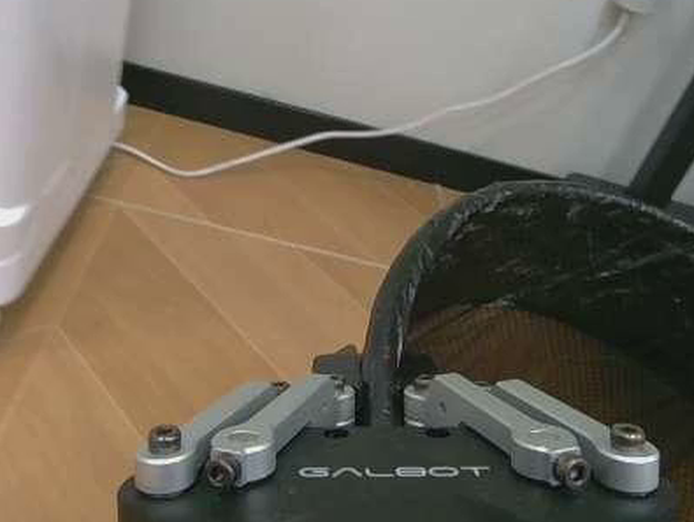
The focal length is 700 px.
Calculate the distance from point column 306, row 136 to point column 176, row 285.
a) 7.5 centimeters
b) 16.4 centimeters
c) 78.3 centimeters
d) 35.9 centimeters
d)
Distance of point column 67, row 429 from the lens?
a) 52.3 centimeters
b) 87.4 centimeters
a)
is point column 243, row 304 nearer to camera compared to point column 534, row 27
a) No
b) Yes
b)
